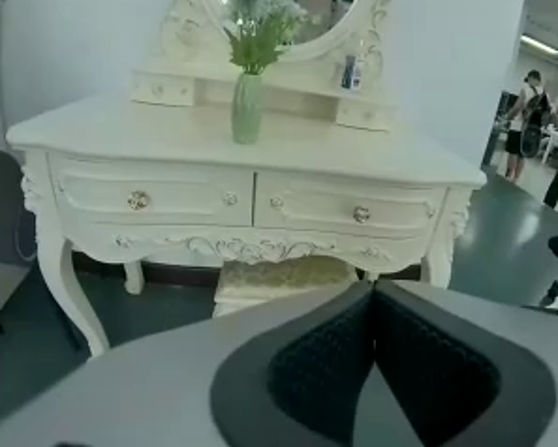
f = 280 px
Pixel (x=158, y=211) or pixel (x=139, y=32), farther from camera?
A. pixel (x=158, y=211)
B. pixel (x=139, y=32)
B
Tell me how far it is between pixel (x=139, y=32) and pixel (x=442, y=72).
A. 3.510 metres
B. 1.458 metres
C. 2.263 metres
D. 0.940 metres
D
Could you estimate how far pixel (x=186, y=62) is from the camera?
A. 4.896 metres
B. 0.708 metres
C. 1.349 metres
D. 2.570 metres
B
which of pixel (x=442, y=72) and pixel (x=258, y=145) does the camera see from farther away
A. pixel (x=442, y=72)
B. pixel (x=258, y=145)
A
Which is the more faraway one, pixel (x=500, y=68) or pixel (x=333, y=224)?
A. pixel (x=333, y=224)
B. pixel (x=500, y=68)
B
